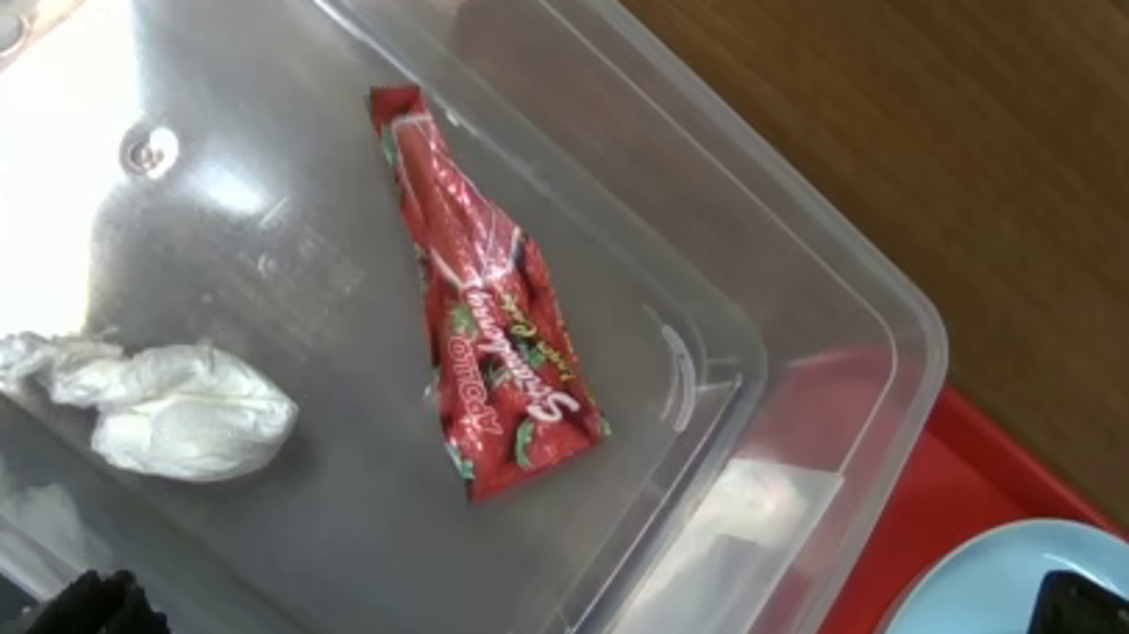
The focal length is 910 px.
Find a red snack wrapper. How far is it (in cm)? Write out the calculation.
Location: (524, 421)
Opposite edges: (396, 87), (540, 470)
Size in the image = √((540 - 396)² + (470 - 87)²) = 409 px
Physical size ≈ 13.4 cm
Depth = focal length · physical size / size in the image = 910 · 13.4 / 409 = 29.8 cm
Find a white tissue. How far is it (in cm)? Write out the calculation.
Location: (196, 418)
Opposite edges: (131, 470), (139, 354)
Size in the image = √((139 - 131)² + (470 - 354)²) = 116 px
Physical size ≈ 3.2 cm
Depth = focal length · physical size / size in the image = 910 · 3.2 / 116 = 25.1 cm
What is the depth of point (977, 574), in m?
0.35
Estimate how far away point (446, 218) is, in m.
0.29
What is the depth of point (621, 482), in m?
0.32
